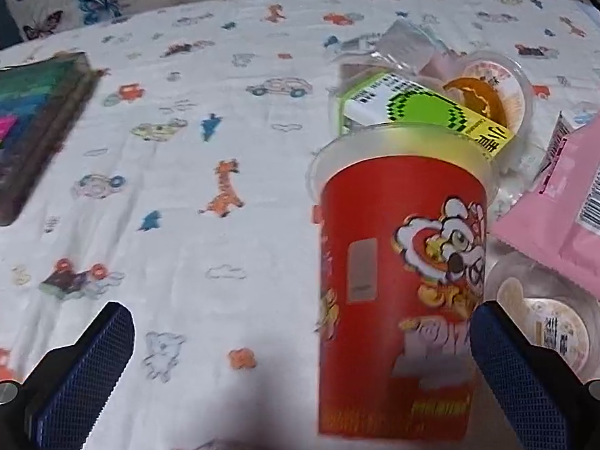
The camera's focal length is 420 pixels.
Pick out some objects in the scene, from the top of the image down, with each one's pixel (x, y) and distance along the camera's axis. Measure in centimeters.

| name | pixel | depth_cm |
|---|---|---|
| clear plastic container | [513, 88] | 24.0 |
| red popcorn bucket | [403, 207] | 14.8 |

